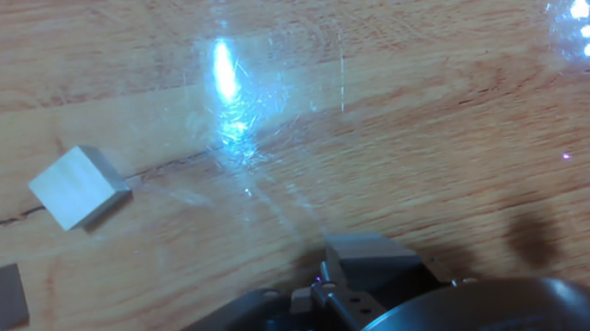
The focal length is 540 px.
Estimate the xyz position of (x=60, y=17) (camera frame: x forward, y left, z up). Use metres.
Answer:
(0.288, 0.126, 0.080)

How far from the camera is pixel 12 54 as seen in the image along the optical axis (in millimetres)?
287

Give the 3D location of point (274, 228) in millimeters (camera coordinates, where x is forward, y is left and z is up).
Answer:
(292, 11, -34)

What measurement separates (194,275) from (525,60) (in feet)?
0.707

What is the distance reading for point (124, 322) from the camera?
289 mm

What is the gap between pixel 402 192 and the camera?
0.295m

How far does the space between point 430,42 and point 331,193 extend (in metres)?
0.100

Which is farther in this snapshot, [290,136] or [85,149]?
[290,136]

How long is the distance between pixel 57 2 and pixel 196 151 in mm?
109

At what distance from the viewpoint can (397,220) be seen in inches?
11.61

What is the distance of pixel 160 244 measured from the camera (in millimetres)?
290

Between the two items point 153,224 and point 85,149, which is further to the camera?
point 153,224

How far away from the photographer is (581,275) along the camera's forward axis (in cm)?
29.9

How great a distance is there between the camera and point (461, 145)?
0.297 metres

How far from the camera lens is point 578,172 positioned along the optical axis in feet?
0.982

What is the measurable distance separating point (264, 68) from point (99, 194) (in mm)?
107

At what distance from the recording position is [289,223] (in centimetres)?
29.2

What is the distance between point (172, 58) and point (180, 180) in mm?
66

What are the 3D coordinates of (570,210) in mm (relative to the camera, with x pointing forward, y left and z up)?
(299, -151, -24)

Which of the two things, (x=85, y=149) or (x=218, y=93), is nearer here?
(x=85, y=149)

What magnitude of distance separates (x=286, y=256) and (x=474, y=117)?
128 mm
